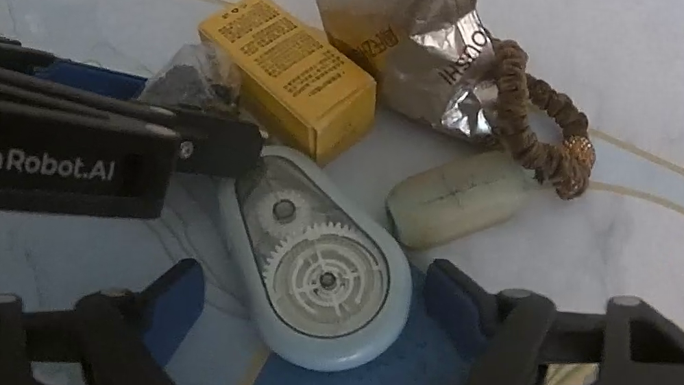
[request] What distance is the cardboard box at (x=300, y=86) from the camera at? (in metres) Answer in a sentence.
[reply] The cardboard box at (x=300, y=86) has a depth from the camera of 0.176 metres.
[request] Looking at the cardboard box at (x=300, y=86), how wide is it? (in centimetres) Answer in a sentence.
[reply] Side to side, the width of the cardboard box at (x=300, y=86) is about 4.0 centimetres.
